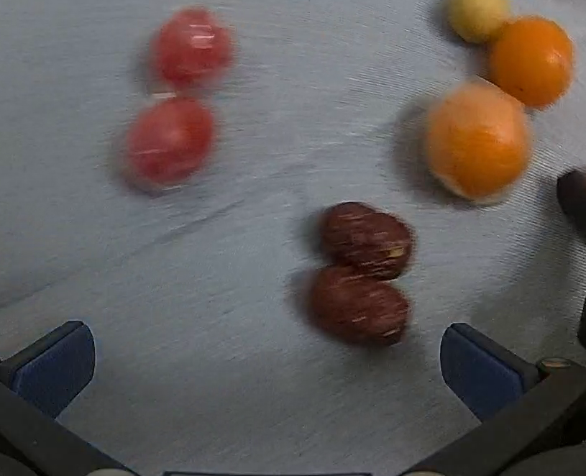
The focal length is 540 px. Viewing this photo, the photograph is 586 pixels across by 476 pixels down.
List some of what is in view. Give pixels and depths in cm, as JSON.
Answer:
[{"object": "small yellow fruit", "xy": [477, 8], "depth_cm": 18.8}]

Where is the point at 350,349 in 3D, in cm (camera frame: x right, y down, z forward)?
(1.8, 3.5, 16.4)

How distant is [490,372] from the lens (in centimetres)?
11.3

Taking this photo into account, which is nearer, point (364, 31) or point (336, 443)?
point (336, 443)

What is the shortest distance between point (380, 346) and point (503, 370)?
0.199 ft

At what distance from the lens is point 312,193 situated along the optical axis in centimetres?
17.9

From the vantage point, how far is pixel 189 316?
164mm

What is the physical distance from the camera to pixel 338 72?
0.635ft

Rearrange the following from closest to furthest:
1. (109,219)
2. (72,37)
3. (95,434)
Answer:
(95,434), (109,219), (72,37)

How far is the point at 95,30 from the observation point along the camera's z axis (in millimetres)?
193

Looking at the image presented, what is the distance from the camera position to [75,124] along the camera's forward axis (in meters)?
0.18

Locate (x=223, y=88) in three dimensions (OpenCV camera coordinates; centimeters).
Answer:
(-2.5, -5.4, 18.9)

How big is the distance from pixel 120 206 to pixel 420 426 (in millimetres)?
121

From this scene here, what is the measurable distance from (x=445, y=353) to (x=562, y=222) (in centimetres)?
8.1

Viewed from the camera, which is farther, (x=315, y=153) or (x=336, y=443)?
(x=315, y=153)

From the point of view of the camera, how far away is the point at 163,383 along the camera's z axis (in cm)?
15.7

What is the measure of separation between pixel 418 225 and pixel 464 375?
65 millimetres

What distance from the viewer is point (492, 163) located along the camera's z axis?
161mm
